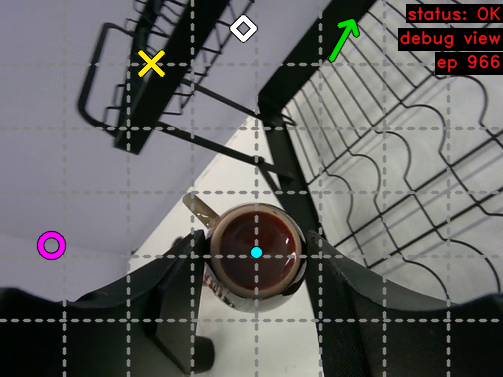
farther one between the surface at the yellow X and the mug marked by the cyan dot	the surface at the yellow X
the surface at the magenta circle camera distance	902 mm
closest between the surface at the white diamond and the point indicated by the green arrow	the point indicated by the green arrow
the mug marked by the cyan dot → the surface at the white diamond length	474 mm
